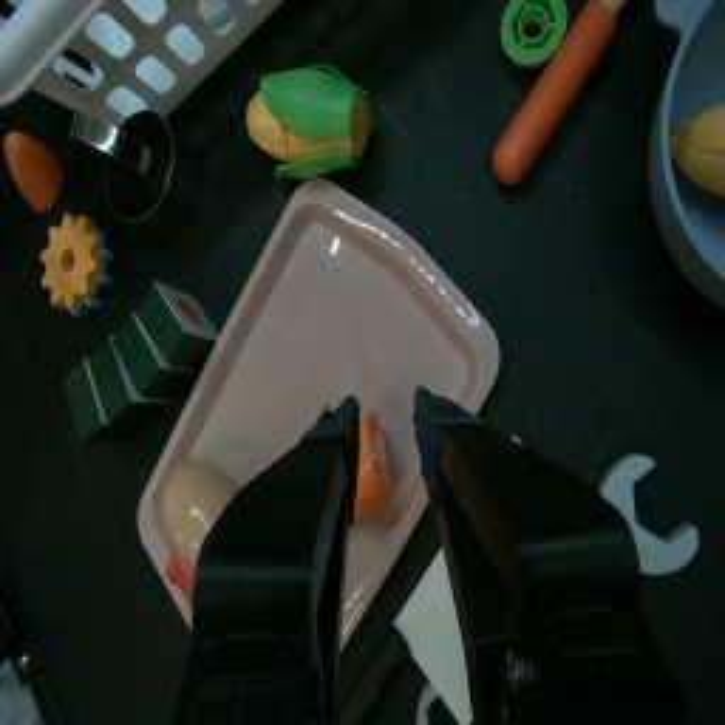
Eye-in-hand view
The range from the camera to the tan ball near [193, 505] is 26.9 cm.
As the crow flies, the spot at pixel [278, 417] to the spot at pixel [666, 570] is 22.2 cm.
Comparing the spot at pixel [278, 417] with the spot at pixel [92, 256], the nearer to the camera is the spot at pixel [278, 417].
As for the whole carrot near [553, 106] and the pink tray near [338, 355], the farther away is the pink tray.
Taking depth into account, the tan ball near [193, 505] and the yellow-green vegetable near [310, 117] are 18.7 cm apart.
